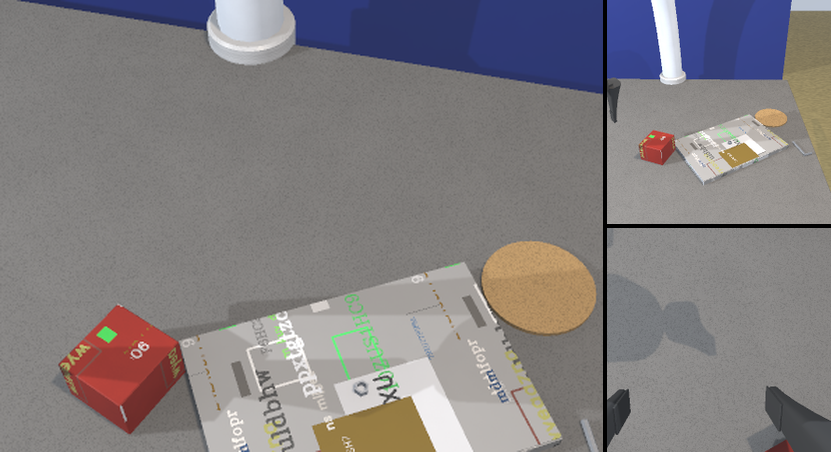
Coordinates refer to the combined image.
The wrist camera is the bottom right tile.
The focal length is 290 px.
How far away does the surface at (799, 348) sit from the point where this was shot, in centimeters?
27.2

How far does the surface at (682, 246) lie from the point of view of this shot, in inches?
10.5

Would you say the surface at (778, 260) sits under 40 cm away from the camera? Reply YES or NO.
YES.

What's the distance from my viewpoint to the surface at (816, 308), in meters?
0.281

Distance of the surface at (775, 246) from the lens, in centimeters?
28.3

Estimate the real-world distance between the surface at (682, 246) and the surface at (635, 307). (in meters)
0.074

